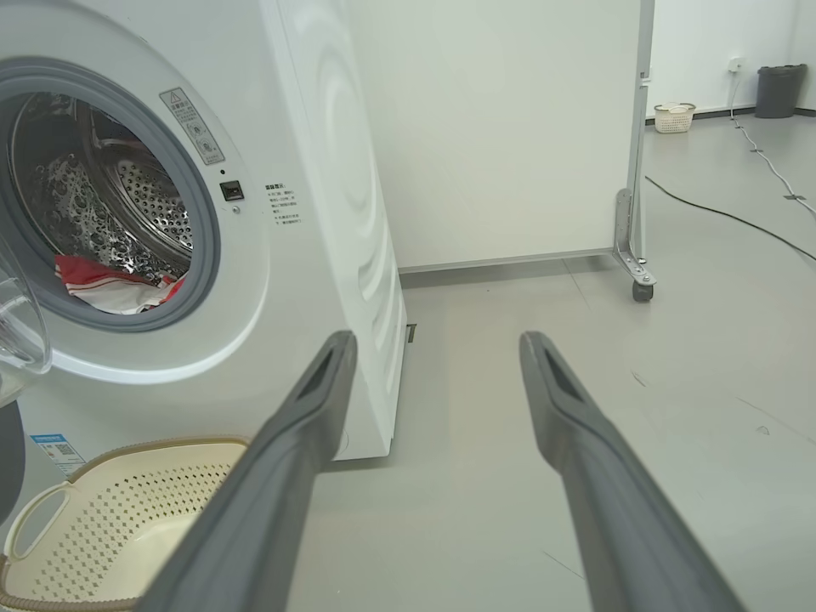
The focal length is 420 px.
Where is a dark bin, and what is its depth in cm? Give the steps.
Location: (777, 90)
Edge pixels: (757, 89), (801, 92)
Span in pixels = √((801 − 757)² + (92 − 89)²) = 44 px
Actual span ≈ 21.3 cm
Distance = focal length × actual span ÷ span in pixels = 420 × 21.3 ÷ 44 = 203.3 cm
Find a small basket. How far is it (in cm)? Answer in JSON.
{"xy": [675, 117], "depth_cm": 223.1}
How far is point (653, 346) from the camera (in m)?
0.771
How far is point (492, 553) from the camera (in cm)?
49.1
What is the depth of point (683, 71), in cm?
231.1
